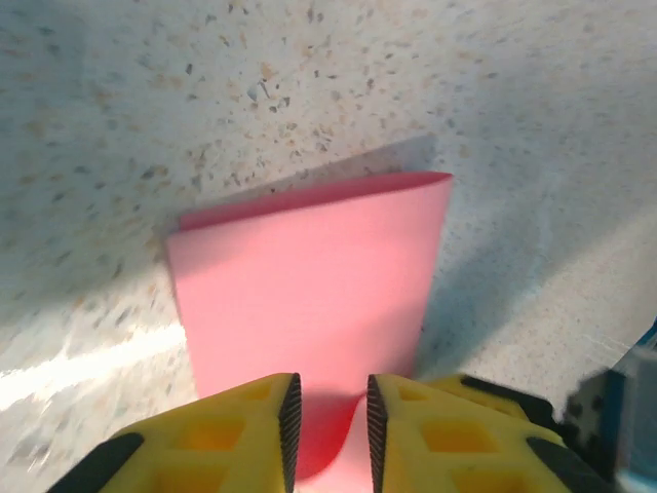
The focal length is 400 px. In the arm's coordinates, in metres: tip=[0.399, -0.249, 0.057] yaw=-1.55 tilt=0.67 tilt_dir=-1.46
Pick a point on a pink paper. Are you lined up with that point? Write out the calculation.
Pink paper: at (304, 281)
Spot straight below the gripper: (246, 309)
Gap right in the image: about 0.021 m
Gap up in the image: about 0.004 m
Image right, in the arm's axes = (cos(yaw), sin(yaw)) = (cos(-1.55), sin(-1.55)) = (0.021, -1.000)
Image up, in the arm's axes = (-sin(yaw), cos(yaw)) = (1.000, 0.021)
Move = gap right * image right + gap up * image up = 0.021 * (0.021, -1.000) + 0.004 * (1.000, 0.021) = (0.004, -0.021) m
Goal = tip + move = (0.399, -0.249) + (0.004, -0.021) = (0.403, -0.270) m
Distance to move = sqrt(0.004^2 + (-0.021)^2) = 0.021 m
Lined up (within 0.02 m)? 0.021 >= 0.02, so no
